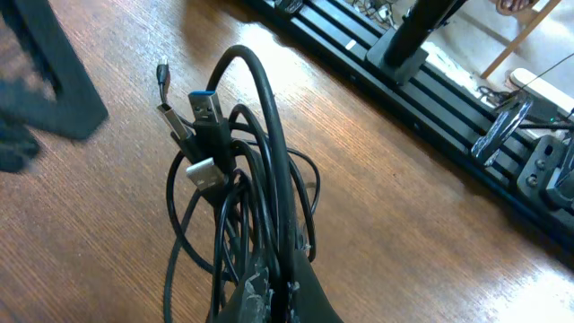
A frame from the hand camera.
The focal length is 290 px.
Find the depth of the spot at 265,300. (Unit: millimetres) Leave out the unit.

64

Now find how far the spot at 101,46 is from the spot at 265,300. (Unit: millimetres) Leave out the unit.

307

How far is the spot at 75,163 to the spot at 143,97 (millimetres)? Leave out the unit.

79

Could you estimate how far the spot at 75,163 is from the camera (millimetres)? Leave out the unit.

240

Given the spot at 85,223 and the spot at 101,46, return the one closer to the camera.

spot at 85,223

What is the true 3D distance from the spot at 527,207 to the spot at 85,223 (millimetres)? Leave out the unit.

374

The spot at 143,97 is how far from the camera (millimetres)? Leave out the unit.

264

Would you say the spot at 134,175 lies more than 100 millimeters from where the camera is?

yes

